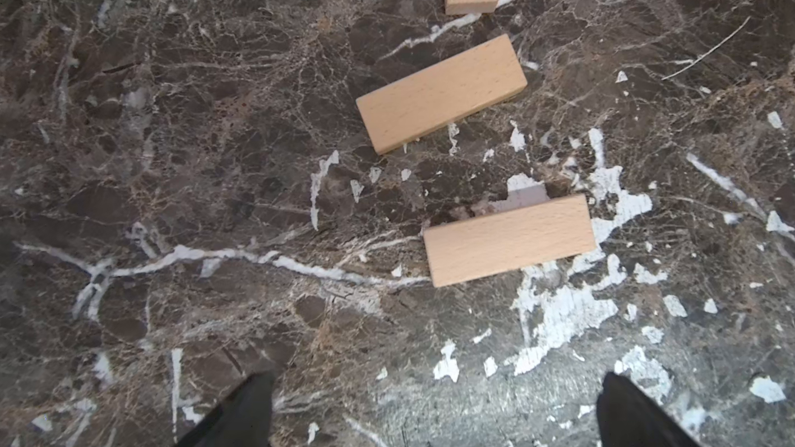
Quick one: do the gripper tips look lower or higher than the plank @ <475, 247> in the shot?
lower
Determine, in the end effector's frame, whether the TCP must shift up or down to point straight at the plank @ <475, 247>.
down
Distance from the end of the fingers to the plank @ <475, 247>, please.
about 107mm
